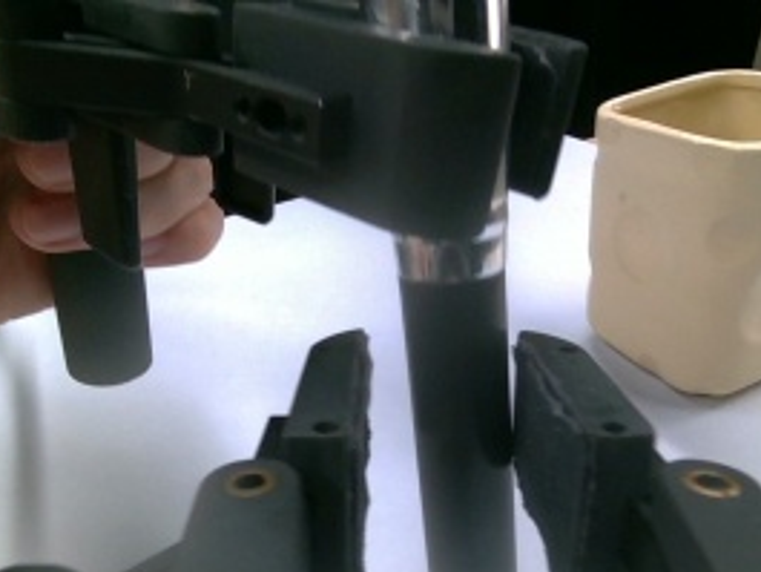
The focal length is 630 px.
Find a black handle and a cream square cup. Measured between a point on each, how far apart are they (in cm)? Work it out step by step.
Black handle: at (455, 432), depth ≈ 9.4 cm
Cream square cup: at (727, 228), depth ≈ 21.0 cm
Offset across the image ≈ 11.8 cm
Depth offset = 21.0 - 9.4 = 11.6 cm
Distance = √(offset across the image² + depth offset²) = √(11.8² + 11.6²) = 16.5 cm
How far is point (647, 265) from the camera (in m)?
0.245
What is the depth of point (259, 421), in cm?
28.6
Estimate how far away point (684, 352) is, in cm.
24.5
